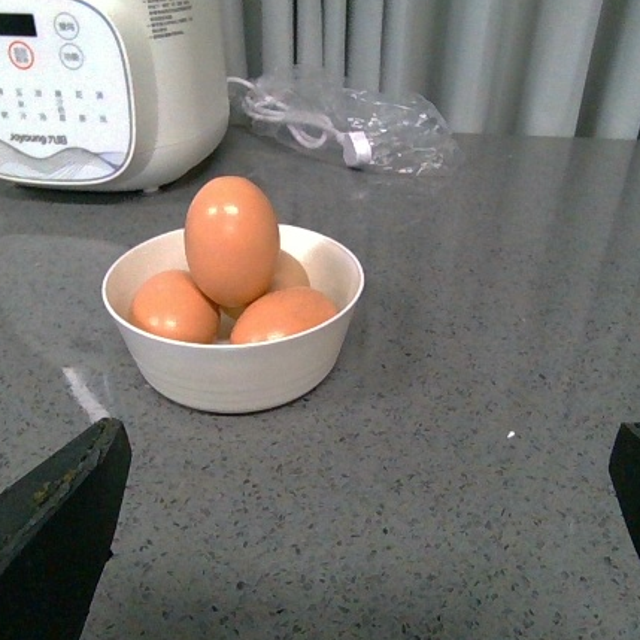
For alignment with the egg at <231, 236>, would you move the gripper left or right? left
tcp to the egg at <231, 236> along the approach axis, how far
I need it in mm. 159
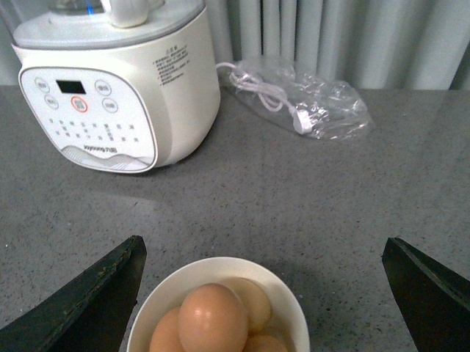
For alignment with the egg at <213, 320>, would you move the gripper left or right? left
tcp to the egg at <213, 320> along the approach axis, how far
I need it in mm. 27
